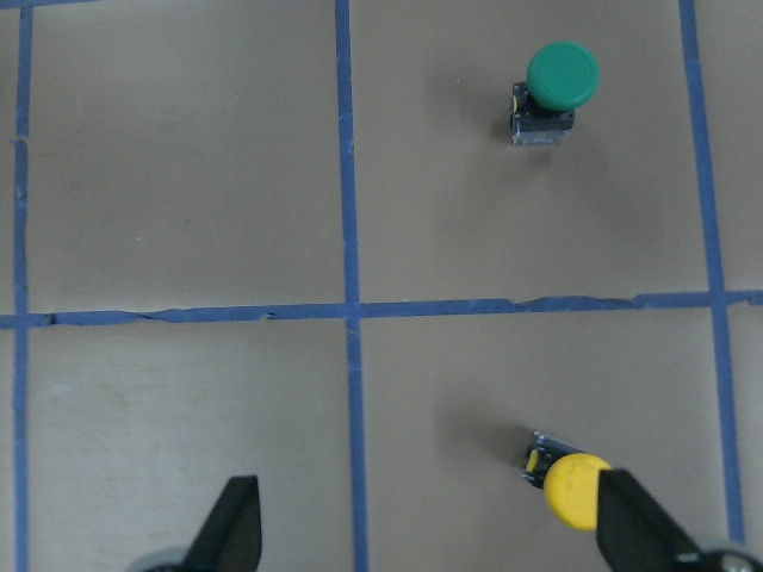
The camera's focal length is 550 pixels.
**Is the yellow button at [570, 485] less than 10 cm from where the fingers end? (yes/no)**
no

